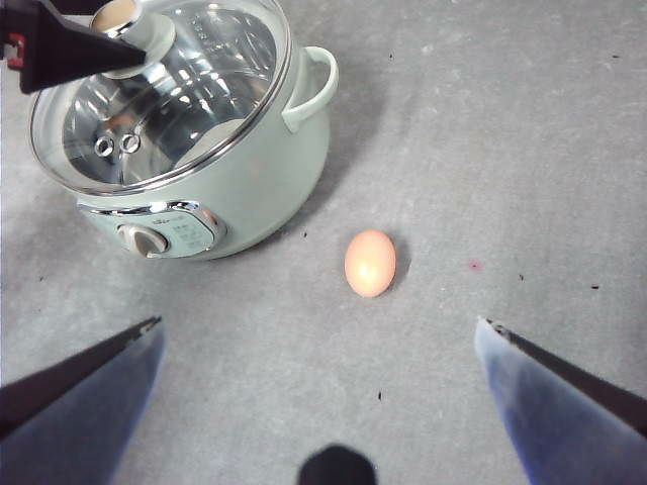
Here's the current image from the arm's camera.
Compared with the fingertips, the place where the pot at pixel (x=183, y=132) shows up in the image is higher.
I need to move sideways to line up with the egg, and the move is 31 mm to the right.
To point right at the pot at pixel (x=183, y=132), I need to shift 155 mm to the left and 5 mm up.
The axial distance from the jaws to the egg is 222 mm.
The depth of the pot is 482 mm.
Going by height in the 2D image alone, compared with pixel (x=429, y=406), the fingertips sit higher.
